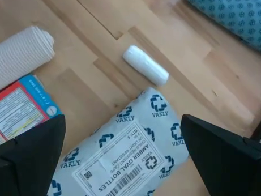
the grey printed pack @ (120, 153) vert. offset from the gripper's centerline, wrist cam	Down by 9.0 centimetres.
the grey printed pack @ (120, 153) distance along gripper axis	8.8 centimetres.
